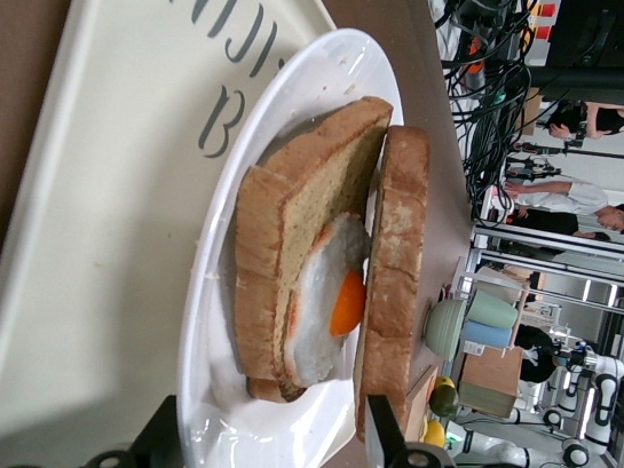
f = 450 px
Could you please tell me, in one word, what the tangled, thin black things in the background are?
Cables
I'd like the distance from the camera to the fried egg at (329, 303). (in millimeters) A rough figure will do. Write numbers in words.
One hundred ninety-six millimetres.
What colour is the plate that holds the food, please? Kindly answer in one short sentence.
The plate is white.
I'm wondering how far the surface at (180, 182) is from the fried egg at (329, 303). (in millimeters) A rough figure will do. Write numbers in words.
Eighty-four millimetres.
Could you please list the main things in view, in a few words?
Bread, fried egg, plate, tray, cables, people, robot arms
